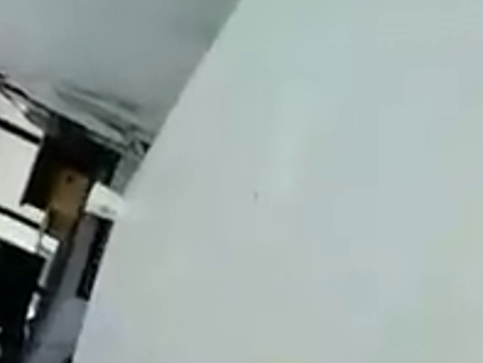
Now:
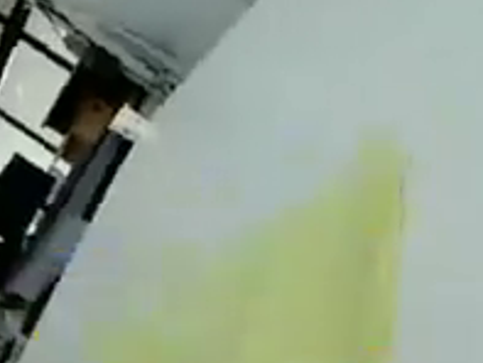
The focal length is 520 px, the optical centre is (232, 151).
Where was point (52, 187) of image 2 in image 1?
[43, 268]
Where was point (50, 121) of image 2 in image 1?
[27, 198]
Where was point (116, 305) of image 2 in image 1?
out of view
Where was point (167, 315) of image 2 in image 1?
out of view
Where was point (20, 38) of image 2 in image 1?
out of view
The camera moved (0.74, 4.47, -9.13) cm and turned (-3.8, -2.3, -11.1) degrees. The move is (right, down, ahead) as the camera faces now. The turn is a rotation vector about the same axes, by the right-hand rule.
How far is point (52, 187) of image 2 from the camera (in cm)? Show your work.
Same point in image 1: (43, 268)
Lens distortion: too large to triangulate
Estimated depth ≈ 330.3 cm
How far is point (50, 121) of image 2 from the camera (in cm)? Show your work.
Same point in image 1: (27, 198)
Lens distortion: too large to triangulate
Estimated depth ≈ 425.2 cm
